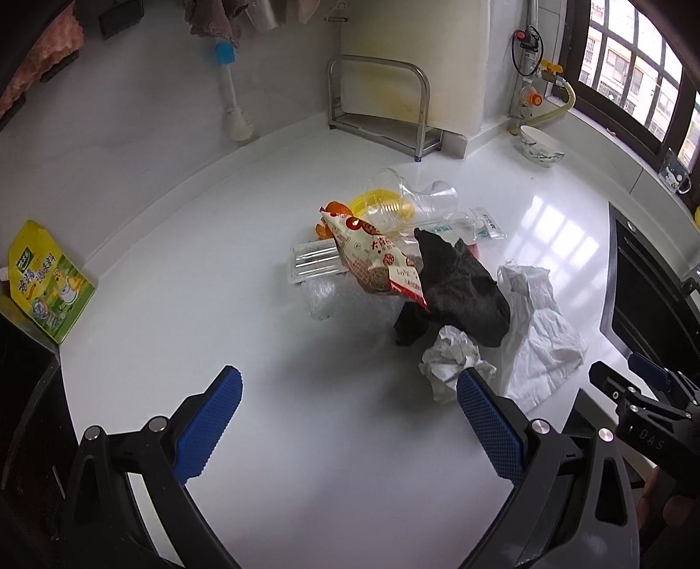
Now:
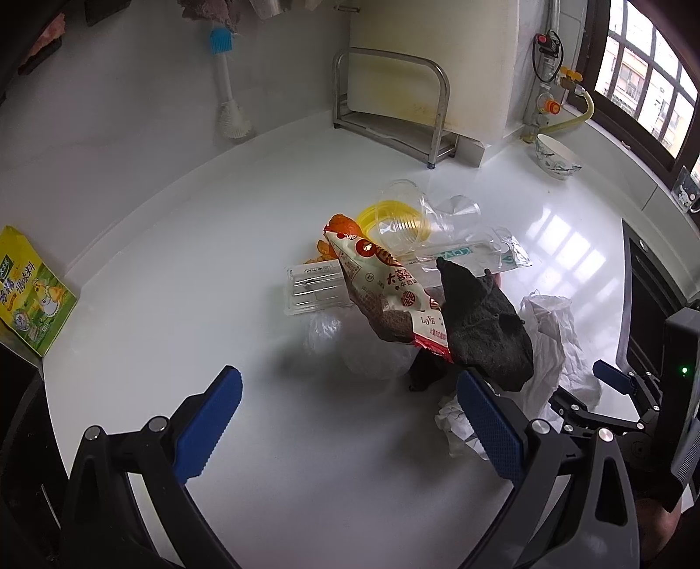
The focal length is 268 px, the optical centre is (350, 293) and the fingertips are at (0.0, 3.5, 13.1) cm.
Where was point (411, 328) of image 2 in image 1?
[388, 277]
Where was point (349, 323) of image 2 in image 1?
[343, 286]
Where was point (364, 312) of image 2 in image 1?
[353, 274]
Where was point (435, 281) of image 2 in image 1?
[415, 251]
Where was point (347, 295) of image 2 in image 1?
[340, 262]
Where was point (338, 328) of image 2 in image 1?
[333, 289]
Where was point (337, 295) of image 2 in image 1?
[333, 265]
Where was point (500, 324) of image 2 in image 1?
[473, 283]
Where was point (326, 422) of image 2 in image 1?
[323, 376]
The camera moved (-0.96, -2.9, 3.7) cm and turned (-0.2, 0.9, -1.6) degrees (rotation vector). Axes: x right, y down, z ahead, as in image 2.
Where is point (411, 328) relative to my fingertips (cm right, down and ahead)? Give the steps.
Match in image 1: (388, 277)
Lens distortion: small
With the camera's turn undone = (388, 277) rotated by (0.2, -0.9, 1.6) degrees = (384, 277)
Shift in y = 277 - 328 = -51 px
Pixels from centre = 277 - 293 = -16 px
Depth = (focal length * move down - pixels from centre * move ahead) / shift = (268 * (-2.9) - (-16) * 3.7) / (-51) = (-777.2 - (-59.2)) / (-51) = -718 / (-51) = 14.1 cm
Right of the camera = (x - centre x) * depth / focal length = (411 - 350) * 14.1 / 268 = 3.2 cm
Down from the camera = (y - centre y) * depth / focal length = (328 - 293) * 14.1 / 268 = 1.8 cm
Offset = (right, down, depth) - fingertips = (3.2, 1.8, 14.1) - (0.0, 3.5, 13.1) = (3.2, -1.7, 1.0) cm
Would the fingertips close on that exact spot? maybe
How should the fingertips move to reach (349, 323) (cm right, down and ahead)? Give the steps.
Match in image 1: (343, 286)
Lens distortion: small
With the camera's turn undone = (343, 286) rotated by (0.2, -0.9, 1.6) degrees = (339, 285)
Shift in y = 285 - 323 = -38 px
Pixels from centre = 285 - 293 = -8 px
Depth = (focal length * move down - pixels from centre * move ahead) / shift = (268 * (-2.9) - (-8) * 3.7) / (-38) = (-777.2 - (-29.6)) / (-38) = -747.6 / (-38) = 19.7 cm
Right of the camera = (x - centre x) * depth / focal length = (349 - 350) * 19.7 / 268 = -0.1 cm
Down from the camera = (y - centre y) * depth / focal length = (323 - 293) * 19.7 / 268 = 2.2 cm
Offset = (right, down, depth) - fingertips = (-0.1, 2.2, 19.7) - (0.0, 3.5, 13.1) = (-0.1, -1.3, 6.6) cm
Would the fingertips close on that exact spot? no
